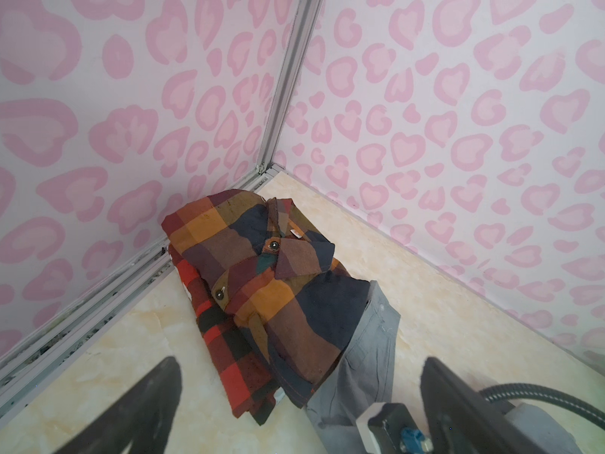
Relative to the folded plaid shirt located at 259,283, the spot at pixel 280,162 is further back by 385 mm.
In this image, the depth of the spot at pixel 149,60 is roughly 281 mm.
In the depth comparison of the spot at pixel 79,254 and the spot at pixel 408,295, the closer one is the spot at pixel 79,254.
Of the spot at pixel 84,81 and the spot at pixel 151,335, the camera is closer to the spot at pixel 84,81.
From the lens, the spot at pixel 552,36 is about 403 mm away.
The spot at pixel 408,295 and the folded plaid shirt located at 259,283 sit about 365 mm from each other.
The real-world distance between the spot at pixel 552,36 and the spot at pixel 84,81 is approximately 637 mm.
